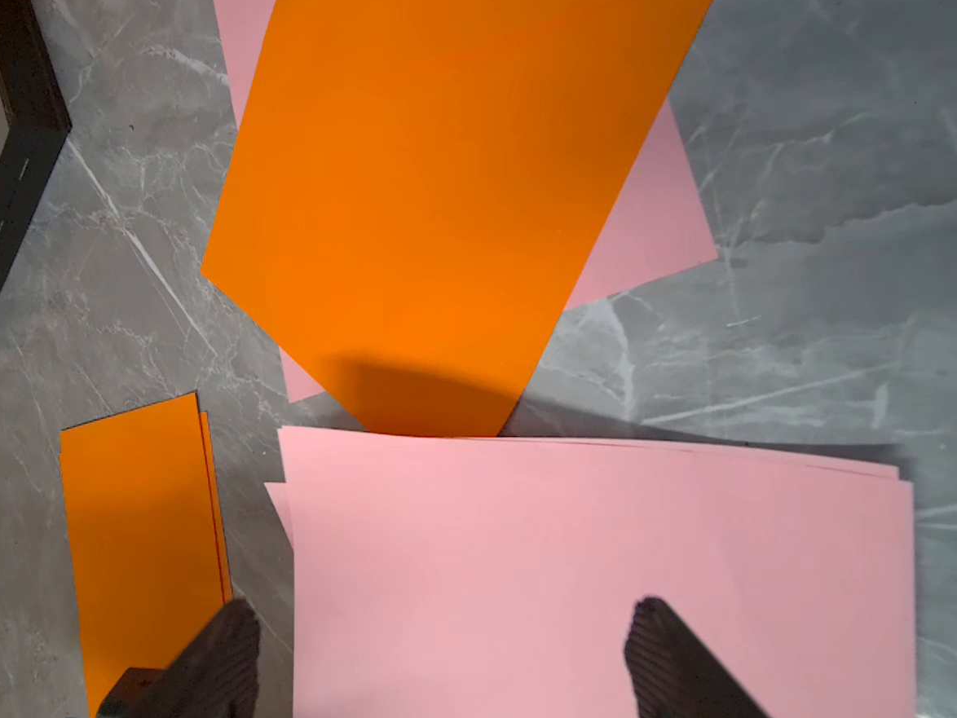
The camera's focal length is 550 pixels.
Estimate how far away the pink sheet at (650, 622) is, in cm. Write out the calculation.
Physical size ≈ 24.7 cm
Edges: (296, 622), (914, 622)
Apparent size = 914 − 296 = 618 px
Distance from the camera = focal length × physical size ÷ apparent size = 550 × 24.7 ÷ 618 = 22.0 cm
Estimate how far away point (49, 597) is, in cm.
47.8
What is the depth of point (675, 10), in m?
0.176
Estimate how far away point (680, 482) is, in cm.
17.5
